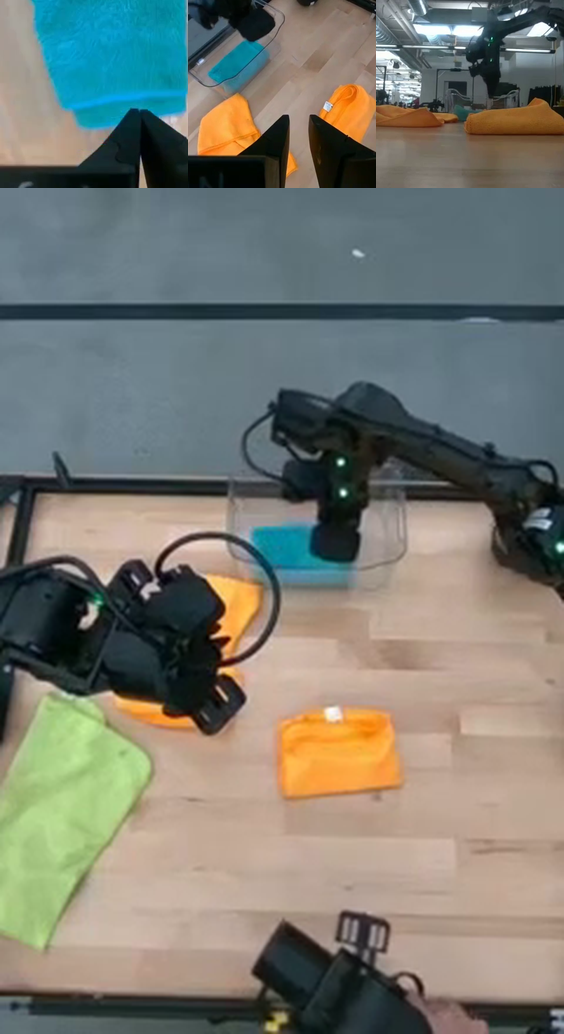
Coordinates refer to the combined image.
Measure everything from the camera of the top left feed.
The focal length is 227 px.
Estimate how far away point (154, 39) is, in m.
0.14
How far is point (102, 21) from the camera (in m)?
0.14
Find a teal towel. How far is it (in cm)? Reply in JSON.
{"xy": [109, 27], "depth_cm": 14.0}
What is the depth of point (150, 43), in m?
0.14
